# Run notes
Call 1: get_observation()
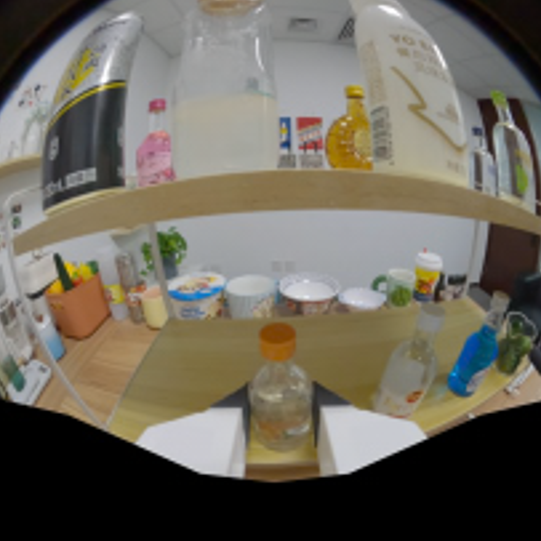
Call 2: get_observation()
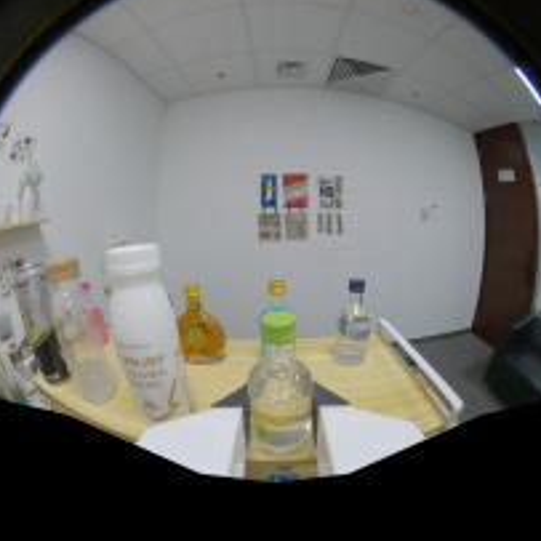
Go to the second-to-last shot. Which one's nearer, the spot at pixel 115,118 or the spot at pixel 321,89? spot at pixel 115,118
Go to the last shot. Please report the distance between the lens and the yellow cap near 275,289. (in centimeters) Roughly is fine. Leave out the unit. 24
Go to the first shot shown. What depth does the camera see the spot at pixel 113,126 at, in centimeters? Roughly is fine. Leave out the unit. 8
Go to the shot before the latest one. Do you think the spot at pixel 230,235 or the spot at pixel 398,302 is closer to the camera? spot at pixel 398,302
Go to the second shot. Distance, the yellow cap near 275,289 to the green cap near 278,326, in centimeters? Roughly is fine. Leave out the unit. 13
